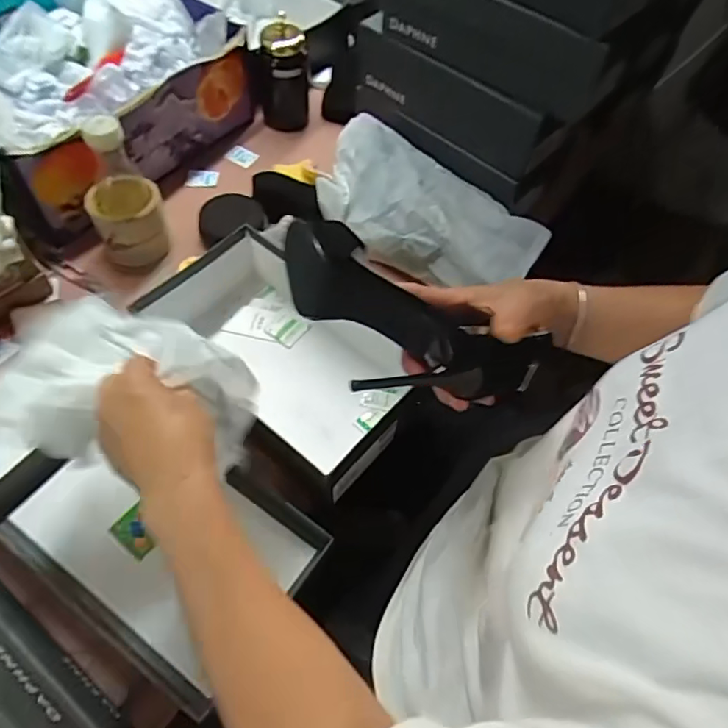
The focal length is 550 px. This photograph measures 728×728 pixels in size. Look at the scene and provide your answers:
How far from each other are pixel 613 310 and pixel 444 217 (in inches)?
11.79

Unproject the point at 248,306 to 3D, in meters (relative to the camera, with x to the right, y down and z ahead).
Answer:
(-0.147, -0.074, 0.702)

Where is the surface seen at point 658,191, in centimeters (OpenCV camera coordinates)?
(66.0, -38.7, 123.4)

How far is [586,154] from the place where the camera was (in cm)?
108.6

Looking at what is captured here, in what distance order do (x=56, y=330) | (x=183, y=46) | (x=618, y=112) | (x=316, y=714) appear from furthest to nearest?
(x=618, y=112) → (x=183, y=46) → (x=56, y=330) → (x=316, y=714)

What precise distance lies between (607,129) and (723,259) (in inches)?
20.93

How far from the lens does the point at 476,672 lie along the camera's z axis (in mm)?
387

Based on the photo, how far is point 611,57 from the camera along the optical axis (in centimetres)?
61.1

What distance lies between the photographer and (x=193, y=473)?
341 millimetres

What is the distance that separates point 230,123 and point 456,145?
0.373 meters

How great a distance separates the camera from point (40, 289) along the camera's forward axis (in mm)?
669

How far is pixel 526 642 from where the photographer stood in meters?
0.274

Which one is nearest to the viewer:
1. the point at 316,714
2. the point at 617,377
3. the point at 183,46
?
the point at 316,714

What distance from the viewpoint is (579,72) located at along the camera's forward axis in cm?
61.6

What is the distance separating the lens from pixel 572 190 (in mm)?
1141

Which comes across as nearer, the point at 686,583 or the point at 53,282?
the point at 686,583

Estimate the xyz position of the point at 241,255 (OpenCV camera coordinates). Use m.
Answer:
(-0.150, -0.133, 0.673)

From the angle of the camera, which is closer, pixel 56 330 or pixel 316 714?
pixel 316 714

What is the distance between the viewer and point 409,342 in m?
0.420

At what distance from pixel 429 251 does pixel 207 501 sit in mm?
480

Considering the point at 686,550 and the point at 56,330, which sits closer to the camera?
the point at 686,550

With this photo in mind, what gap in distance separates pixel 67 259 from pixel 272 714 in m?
0.631

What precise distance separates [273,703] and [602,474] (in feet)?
0.746
